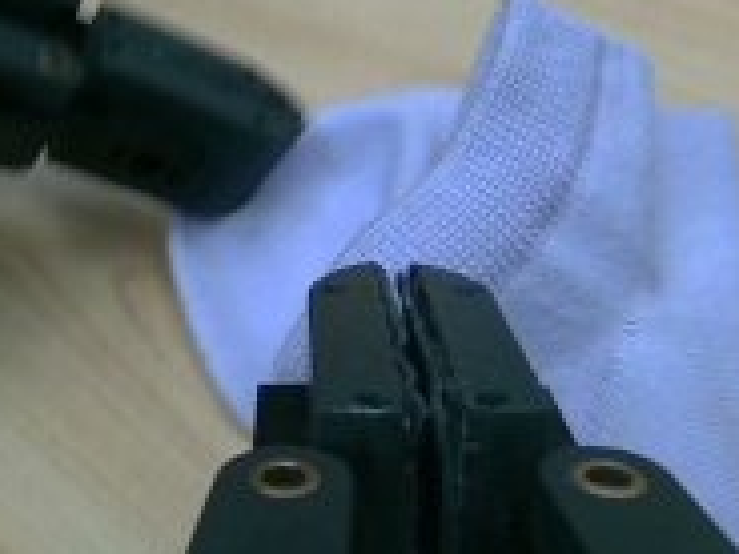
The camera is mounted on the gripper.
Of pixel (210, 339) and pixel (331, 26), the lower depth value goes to pixel (210, 339).
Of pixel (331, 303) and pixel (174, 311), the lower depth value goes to pixel (331, 303).
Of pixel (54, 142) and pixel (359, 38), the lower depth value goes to pixel (54, 142).
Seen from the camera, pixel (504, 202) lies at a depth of 110 mm.
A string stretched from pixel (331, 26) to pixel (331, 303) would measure 114 mm.
